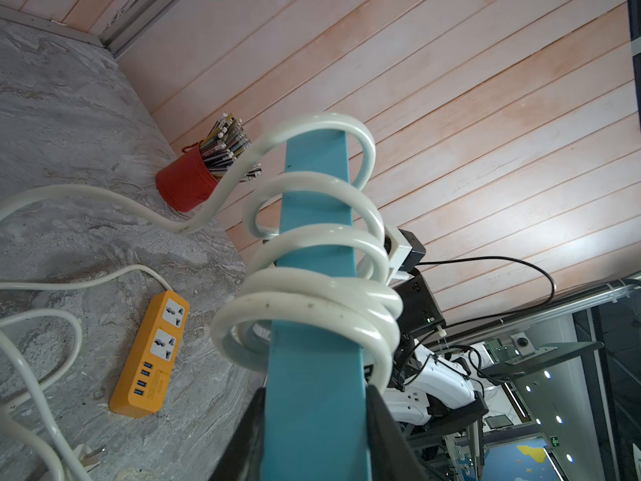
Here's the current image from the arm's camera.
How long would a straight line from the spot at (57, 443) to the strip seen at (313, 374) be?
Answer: Around 31.6 centimeters.
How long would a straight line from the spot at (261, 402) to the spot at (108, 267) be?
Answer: Around 41.6 centimeters.
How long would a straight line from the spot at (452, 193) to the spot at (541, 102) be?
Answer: Around 24.1 centimeters.
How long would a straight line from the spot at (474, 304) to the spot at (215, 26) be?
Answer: Around 89.5 centimeters.
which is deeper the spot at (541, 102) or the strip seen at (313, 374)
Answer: The spot at (541, 102) sits farther back.
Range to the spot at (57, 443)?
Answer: Its depth is about 24.2 centimeters.
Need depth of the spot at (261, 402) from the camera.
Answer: About 8.2 centimeters from the camera.
